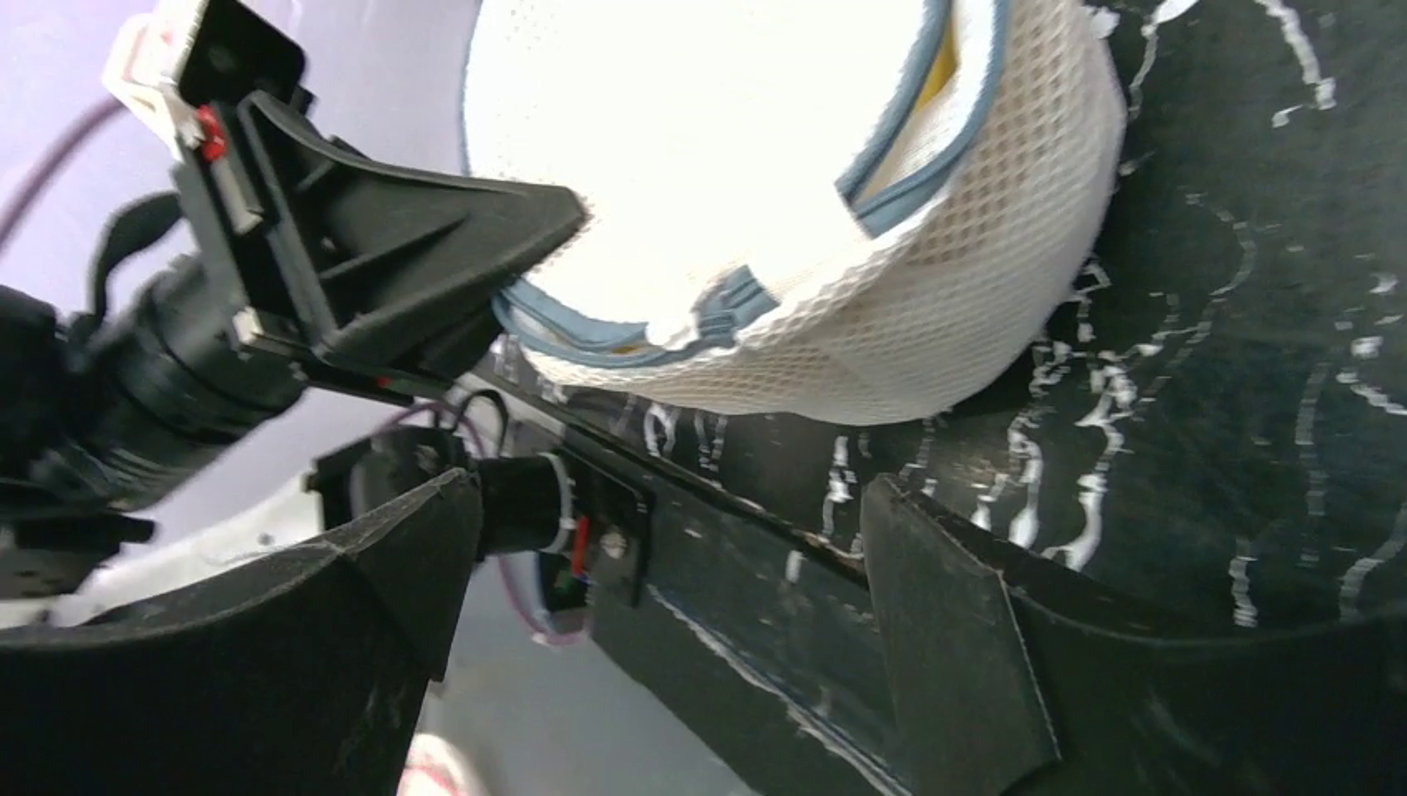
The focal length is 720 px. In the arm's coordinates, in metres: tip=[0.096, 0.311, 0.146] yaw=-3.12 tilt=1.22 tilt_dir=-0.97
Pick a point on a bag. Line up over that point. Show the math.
Bag: at (837, 161)
Where the gripper would land: (1027, 467)
Offset right in the image ≈ 0.024 m (measured in the arm's xy plane; from this camera angle, the point appears left of the landing spot)
Offset up in the image ≈ 0.066 m
Image right, in the arm's axes = (cos(yaw), sin(yaw)) = (cos(-3.12), sin(-3.12)) = (-1.000, -0.022)
Image up, in the arm's axes = (-sin(yaw), cos(yaw)) = (0.022, -1.000)
Move = offset right · image right + offset up · image up = 0.024 · (-1.000, -0.022) + 0.066 · (0.022, -1.000) = (-0.023, -0.067) m
Target = tip + move = (0.096, 0.311) + (-0.023, -0.067) = (0.073, 0.244) m
Distance to move = √((-0.023)² + (-0.067)²) = 0.071 m
Already lined up (within 0.02 m)? 0.071 ≥ 0.02, so no
